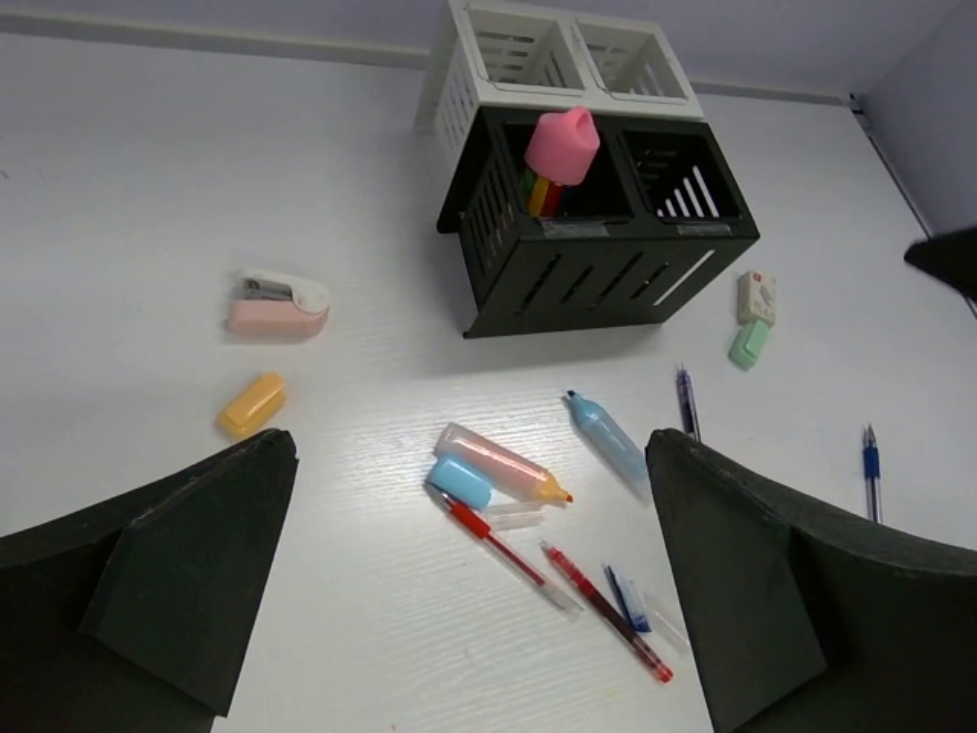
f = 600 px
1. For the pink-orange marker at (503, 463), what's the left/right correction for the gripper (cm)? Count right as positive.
1.3
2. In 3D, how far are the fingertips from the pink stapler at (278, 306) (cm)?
29.4
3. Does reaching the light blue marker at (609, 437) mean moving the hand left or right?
right
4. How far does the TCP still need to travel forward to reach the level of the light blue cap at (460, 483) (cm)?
11.3
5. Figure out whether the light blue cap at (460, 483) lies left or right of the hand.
left
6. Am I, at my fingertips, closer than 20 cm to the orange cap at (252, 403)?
Nope
